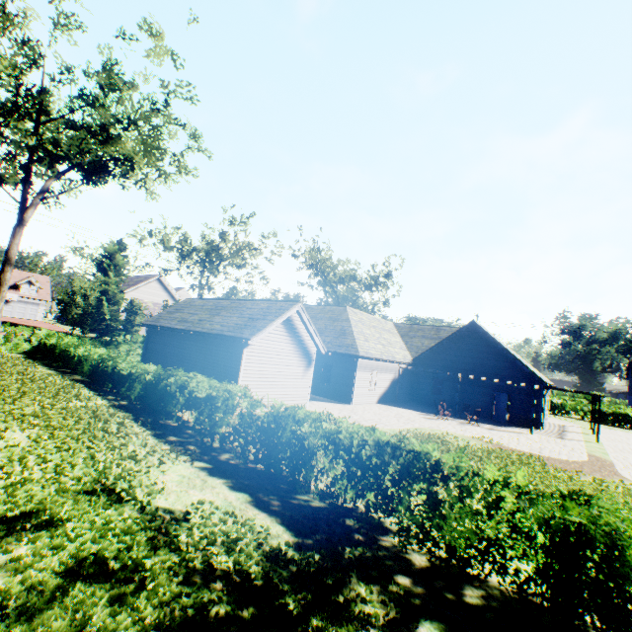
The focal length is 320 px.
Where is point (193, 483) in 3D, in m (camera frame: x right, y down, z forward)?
(-2.65, 3.60, 6.80)

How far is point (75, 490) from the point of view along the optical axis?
5.25m

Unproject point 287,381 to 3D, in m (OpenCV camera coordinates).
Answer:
(-1.49, 3.48, 16.75)

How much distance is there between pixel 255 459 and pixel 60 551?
493 cm

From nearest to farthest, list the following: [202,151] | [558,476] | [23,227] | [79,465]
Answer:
1. [79,465]
2. [558,476]
3. [23,227]
4. [202,151]

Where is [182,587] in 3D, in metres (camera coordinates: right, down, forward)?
(-1.57, 3.19, 3.72)

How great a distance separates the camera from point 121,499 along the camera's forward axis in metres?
5.26

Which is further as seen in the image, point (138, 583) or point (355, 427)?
point (355, 427)

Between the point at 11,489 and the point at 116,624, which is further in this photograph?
the point at 11,489

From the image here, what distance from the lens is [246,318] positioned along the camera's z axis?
16.3m

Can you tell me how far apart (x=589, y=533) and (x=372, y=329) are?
25.3 metres

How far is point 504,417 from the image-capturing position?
24.2 meters

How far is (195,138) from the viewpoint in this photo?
28.6 m

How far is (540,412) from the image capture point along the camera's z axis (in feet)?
76.4

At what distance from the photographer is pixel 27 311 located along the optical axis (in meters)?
51.2

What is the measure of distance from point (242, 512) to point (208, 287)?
27636mm

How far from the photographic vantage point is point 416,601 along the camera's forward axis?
14.9 feet

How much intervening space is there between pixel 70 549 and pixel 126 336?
45.3 metres

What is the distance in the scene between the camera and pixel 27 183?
64.8ft

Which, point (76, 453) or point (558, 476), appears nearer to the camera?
point (76, 453)

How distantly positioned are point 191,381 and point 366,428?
6.54 m

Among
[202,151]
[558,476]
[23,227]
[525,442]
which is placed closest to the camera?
[558,476]

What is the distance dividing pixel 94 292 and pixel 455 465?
32931 millimetres
